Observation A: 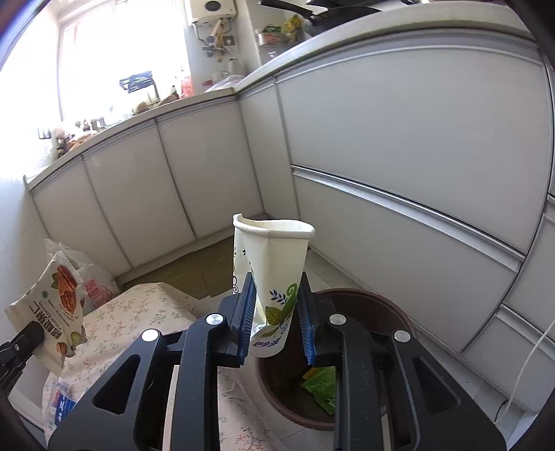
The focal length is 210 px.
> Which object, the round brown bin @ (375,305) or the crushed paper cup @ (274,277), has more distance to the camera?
the round brown bin
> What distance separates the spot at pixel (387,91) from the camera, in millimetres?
about 297 millimeters
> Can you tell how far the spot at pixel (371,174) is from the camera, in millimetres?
about 436 millimeters
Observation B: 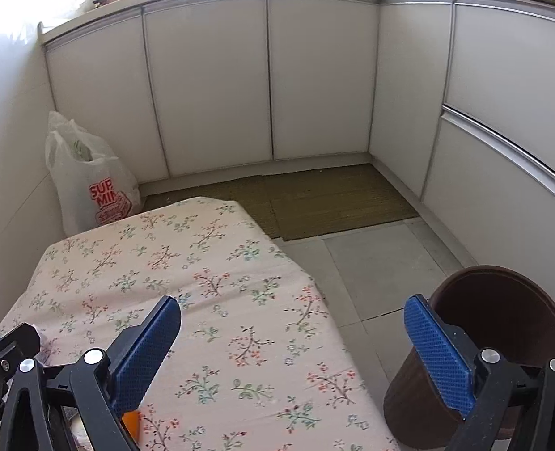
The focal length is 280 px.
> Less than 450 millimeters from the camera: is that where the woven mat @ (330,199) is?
no
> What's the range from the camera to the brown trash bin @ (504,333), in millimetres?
about 329 millimeters
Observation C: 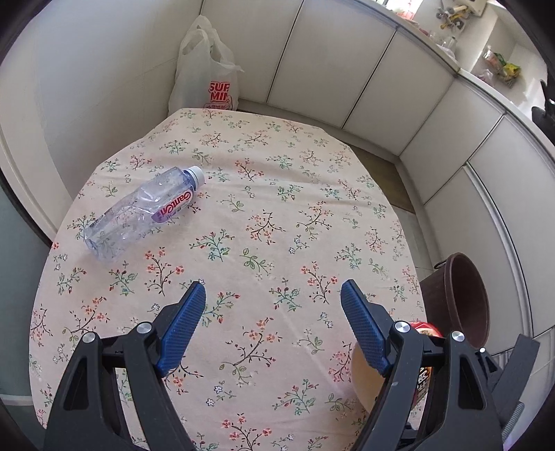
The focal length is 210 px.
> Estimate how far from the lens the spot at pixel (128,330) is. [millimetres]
about 175 millimeters
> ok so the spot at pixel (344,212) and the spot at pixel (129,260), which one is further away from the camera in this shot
the spot at pixel (344,212)
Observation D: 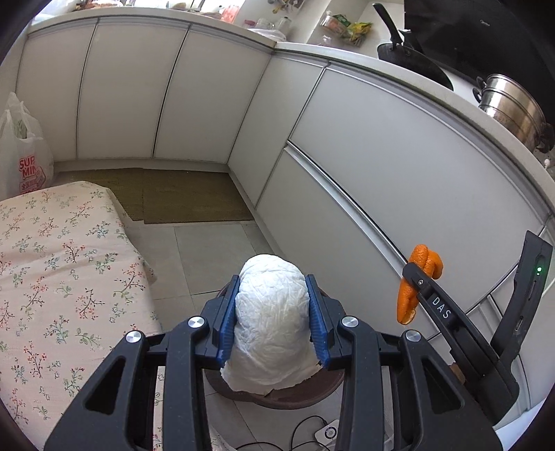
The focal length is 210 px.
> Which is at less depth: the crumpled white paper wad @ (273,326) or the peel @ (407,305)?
the crumpled white paper wad
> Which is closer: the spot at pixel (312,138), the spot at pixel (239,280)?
the spot at pixel (239,280)
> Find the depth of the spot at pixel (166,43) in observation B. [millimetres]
about 688 millimeters
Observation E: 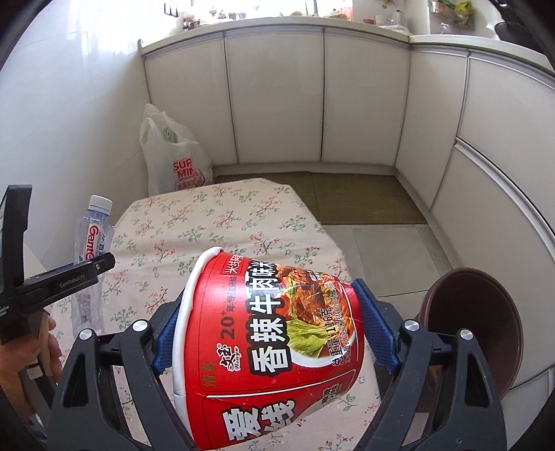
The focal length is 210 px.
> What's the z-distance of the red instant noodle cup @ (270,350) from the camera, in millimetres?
about 73 millimeters
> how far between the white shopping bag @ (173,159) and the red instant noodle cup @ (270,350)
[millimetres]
about 877 millimeters
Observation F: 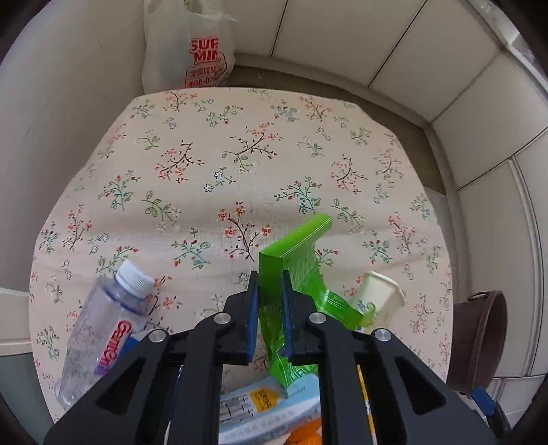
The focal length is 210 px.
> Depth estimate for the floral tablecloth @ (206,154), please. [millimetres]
about 222 millimeters
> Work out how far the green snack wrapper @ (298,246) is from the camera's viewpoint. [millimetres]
about 124 millimeters
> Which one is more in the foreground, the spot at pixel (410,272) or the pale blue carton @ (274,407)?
the pale blue carton @ (274,407)
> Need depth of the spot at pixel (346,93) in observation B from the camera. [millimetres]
about 916 millimeters
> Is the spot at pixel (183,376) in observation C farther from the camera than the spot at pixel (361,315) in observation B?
no
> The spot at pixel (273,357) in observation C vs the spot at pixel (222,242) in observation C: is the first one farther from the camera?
no
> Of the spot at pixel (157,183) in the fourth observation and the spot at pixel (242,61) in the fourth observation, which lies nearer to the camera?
the spot at pixel (242,61) in the fourth observation
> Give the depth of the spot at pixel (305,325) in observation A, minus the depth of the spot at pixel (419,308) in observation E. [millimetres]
-425 millimeters
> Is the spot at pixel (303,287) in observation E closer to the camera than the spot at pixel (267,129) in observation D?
yes
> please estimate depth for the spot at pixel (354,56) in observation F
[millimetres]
about 537 millimeters
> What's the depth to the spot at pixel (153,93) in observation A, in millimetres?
about 975 millimeters
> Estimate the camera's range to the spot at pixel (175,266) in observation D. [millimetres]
about 638 millimeters
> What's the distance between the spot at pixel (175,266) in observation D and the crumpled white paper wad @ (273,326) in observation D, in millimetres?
about 642 millimeters
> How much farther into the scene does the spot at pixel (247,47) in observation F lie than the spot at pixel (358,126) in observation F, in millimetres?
about 261 millimeters
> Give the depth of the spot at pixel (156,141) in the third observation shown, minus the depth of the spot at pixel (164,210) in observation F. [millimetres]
149 millimeters
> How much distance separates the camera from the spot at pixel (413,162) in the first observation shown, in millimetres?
about 324 millimeters
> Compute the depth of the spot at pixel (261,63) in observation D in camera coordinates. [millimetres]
about 755 millimeters
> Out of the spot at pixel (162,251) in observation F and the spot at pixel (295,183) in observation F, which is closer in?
the spot at pixel (162,251) in observation F
